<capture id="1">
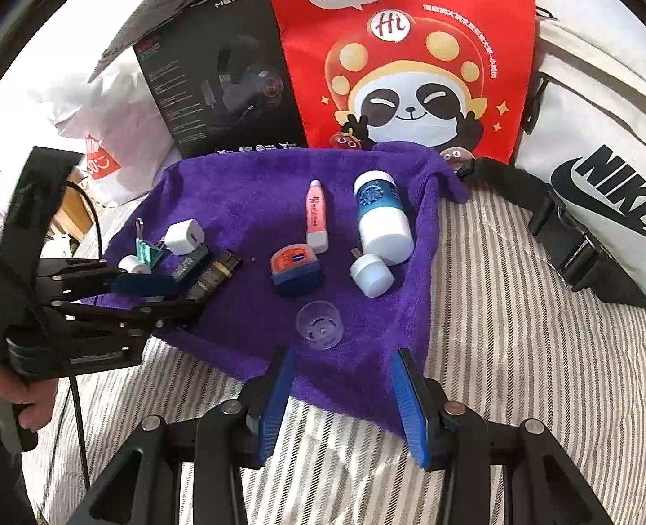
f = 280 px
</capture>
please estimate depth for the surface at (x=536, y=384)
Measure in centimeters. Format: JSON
{"value_cm": 12.6}
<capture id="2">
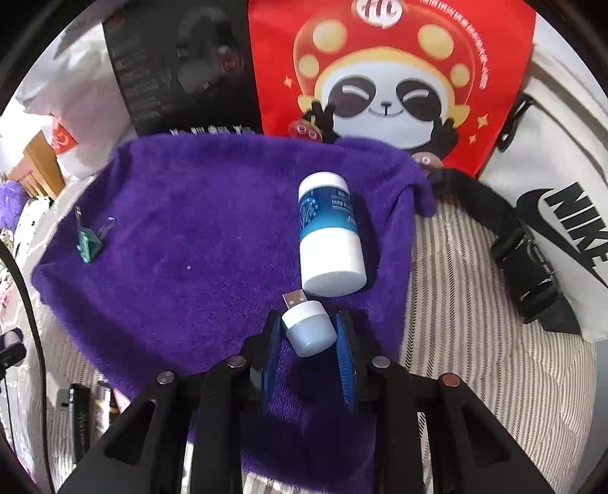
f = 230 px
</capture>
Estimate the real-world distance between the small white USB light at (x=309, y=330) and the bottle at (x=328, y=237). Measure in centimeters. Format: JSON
{"value_cm": 4.8}
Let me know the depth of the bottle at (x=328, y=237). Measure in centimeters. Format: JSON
{"value_cm": 12.1}
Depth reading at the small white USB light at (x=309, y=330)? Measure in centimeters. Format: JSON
{"value_cm": 10.3}
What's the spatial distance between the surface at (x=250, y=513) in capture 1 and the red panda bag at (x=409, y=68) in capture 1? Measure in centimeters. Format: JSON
{"value_cm": 35.6}
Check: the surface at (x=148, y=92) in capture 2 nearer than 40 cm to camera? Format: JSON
{"value": true}
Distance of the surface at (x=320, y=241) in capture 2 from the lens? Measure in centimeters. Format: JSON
{"value_cm": 12.1}
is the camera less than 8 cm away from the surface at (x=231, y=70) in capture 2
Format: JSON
{"value": false}
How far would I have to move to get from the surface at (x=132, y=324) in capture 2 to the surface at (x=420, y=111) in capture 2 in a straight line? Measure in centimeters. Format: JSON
{"value_cm": 27.5}
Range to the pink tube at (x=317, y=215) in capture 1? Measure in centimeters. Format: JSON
{"value_cm": 23.1}
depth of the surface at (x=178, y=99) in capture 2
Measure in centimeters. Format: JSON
{"value_cm": 19.0}
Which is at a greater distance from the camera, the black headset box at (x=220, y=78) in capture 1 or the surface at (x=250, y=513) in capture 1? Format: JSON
{"value": "black headset box at (x=220, y=78) in capture 1"}
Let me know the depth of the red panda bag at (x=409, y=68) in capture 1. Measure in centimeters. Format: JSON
{"value_cm": 19.1}
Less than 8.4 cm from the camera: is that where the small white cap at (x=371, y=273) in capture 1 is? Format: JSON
{"value": false}
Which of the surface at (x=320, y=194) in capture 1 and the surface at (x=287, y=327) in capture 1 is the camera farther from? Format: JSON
{"value": "surface at (x=320, y=194) in capture 1"}
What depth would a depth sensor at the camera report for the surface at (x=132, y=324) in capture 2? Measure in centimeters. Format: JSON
{"value_cm": 12.6}
